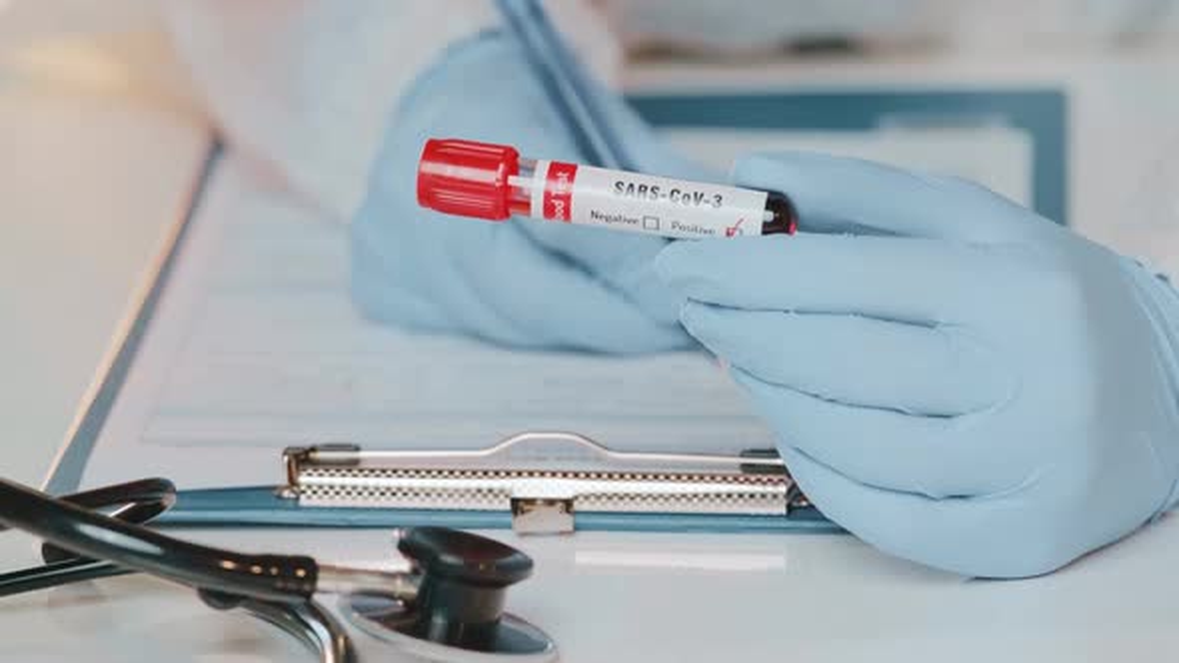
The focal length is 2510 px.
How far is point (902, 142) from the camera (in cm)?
77.4
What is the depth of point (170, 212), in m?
0.747
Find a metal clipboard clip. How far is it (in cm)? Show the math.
Pixel: (544, 482)
Endpoints: (288, 474), (796, 486)
Size in the image = √((796 − 288)² + (486 − 474)²) = 508 px
Actual size ≈ 11.6 cm
Distance = focal length × actual size ÷ size in the image = 2510 × 11.6 ÷ 508 = 57.3 cm
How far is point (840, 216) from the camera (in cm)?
55.6
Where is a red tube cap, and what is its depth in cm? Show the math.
Pixel: (466, 178)
Endpoints: (418, 172), (510, 184)
Size in the image = √((510 − 418)² + (184 − 172)²) = 93 px
Actual size ≈ 2.0 cm
Distance = focal length × actual size ÷ size in the image = 2510 × 2.0 ÷ 93 = 54.0 cm
